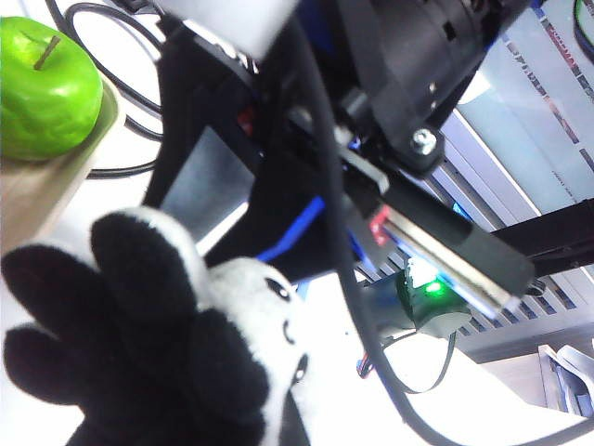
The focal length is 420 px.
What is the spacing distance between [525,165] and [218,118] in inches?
34.10

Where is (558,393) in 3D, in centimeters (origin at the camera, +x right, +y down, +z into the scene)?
(63.3, 42.3, 105.5)

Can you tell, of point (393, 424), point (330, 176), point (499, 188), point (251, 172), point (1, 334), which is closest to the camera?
point (330, 176)

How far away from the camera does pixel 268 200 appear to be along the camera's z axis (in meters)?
0.123

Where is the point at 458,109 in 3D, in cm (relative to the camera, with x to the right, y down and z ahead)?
(31.2, -23.3, 85.6)

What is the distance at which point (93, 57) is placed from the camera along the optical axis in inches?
13.88

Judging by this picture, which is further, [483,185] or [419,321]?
[483,185]

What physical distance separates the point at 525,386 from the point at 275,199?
4.224ft

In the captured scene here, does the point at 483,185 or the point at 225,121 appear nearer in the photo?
the point at 225,121

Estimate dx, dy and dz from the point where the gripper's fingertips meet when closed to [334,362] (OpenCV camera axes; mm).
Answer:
(37, 93, 304)

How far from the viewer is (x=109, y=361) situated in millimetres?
93

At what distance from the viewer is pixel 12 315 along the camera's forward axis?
0.805ft

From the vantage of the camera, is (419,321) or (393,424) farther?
(393,424)

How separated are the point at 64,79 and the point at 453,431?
19.45 inches

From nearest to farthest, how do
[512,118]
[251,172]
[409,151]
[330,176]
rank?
1. [330,176]
2. [409,151]
3. [251,172]
4. [512,118]

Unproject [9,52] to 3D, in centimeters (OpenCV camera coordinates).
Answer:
(-16.1, -9.3, 22.8)

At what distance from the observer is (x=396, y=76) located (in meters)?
0.124

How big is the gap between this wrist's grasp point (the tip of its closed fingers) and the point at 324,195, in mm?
50

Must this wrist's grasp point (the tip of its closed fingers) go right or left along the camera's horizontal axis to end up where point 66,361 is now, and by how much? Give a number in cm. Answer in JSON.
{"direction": "left", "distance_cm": 4.5}

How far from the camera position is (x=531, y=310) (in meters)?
1.167

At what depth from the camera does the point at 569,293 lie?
1.091m

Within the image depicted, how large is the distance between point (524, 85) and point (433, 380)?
57.2cm

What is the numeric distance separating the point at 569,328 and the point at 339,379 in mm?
1016

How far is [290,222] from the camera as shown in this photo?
0.120 m

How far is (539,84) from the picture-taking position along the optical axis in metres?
0.758

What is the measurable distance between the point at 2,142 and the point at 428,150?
0.785 ft

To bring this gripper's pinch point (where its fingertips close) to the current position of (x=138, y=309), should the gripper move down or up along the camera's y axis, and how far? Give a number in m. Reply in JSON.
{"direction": "up", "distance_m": 0.021}
